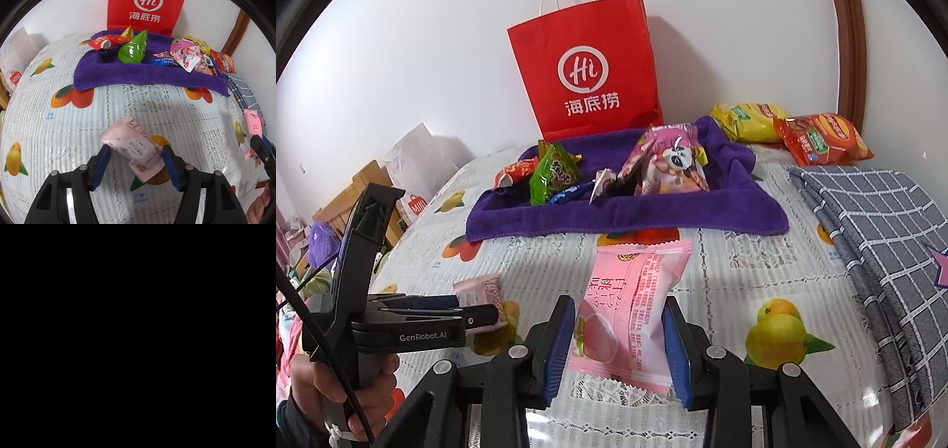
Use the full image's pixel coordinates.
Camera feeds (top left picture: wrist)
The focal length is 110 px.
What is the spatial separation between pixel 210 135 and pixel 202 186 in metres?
0.12

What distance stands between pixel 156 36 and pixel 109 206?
0.41 metres

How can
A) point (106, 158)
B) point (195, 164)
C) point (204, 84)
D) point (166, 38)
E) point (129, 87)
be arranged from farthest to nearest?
point (166, 38), point (204, 84), point (129, 87), point (195, 164), point (106, 158)

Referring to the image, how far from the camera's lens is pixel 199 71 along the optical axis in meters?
0.21

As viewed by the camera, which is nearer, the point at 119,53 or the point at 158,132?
the point at 158,132

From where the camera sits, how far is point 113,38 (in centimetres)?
15.5

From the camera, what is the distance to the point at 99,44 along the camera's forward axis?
14.9 cm

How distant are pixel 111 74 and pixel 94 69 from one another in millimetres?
29

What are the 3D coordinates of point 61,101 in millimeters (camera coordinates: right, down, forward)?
(-122, -29, 139)

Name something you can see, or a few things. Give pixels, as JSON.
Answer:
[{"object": "worktop", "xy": [42, 107]}]

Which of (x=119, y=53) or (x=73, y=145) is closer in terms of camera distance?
(x=73, y=145)

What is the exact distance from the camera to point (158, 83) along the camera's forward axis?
0.579 ft

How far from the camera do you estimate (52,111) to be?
0.424 feet

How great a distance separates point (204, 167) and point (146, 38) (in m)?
0.25

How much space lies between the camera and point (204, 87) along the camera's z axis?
0.651 feet

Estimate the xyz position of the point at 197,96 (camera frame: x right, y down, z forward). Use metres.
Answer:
(0.125, -0.048, 0.186)

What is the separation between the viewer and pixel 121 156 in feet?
0.40

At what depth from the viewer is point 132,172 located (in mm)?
113
